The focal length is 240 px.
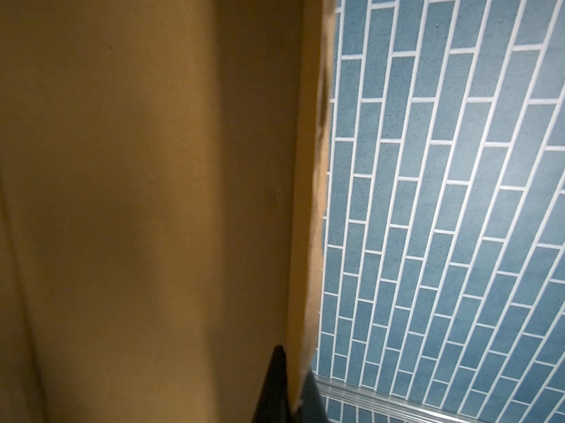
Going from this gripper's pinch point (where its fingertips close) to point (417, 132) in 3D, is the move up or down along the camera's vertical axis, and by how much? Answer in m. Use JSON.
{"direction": "up", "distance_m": 0.183}

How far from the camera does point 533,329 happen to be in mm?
471

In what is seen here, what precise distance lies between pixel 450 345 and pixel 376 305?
7.38 inches

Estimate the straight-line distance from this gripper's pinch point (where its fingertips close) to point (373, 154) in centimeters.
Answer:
42.9

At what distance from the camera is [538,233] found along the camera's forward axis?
0.41m

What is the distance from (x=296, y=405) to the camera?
0.211 feet

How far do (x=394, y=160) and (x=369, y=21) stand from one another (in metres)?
0.22

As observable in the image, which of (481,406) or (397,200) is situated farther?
(481,406)

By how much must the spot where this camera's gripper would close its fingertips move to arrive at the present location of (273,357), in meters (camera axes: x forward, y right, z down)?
(-0.008, -0.004, -0.005)

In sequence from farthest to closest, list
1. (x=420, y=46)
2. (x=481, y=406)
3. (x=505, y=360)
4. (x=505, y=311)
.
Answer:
(x=481, y=406), (x=505, y=360), (x=505, y=311), (x=420, y=46)

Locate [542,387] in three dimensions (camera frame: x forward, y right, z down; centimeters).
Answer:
(50.7, 58.2, 36.8)

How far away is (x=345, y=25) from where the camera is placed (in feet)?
1.33

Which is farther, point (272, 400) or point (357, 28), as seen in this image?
point (357, 28)

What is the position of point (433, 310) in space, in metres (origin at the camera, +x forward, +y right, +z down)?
(0.523, 0.338, 0.207)

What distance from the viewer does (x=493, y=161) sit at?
40.1 cm

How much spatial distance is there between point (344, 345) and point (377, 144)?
1.613 ft

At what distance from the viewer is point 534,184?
393 millimetres

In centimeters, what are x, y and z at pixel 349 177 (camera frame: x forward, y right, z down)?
(48.1, 13.6, -6.2)

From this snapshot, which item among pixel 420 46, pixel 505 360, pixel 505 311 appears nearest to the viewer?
pixel 420 46

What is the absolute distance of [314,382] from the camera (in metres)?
0.07

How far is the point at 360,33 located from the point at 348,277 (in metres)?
0.45

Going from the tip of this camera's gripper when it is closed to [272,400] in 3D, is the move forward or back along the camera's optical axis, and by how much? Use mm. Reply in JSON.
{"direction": "back", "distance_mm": 27}

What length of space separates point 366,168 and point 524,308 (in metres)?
0.41

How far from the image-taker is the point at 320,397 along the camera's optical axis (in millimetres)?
66

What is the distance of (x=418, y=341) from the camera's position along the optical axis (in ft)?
1.84

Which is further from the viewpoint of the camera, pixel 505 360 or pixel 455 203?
pixel 505 360

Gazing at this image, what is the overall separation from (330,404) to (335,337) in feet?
0.66
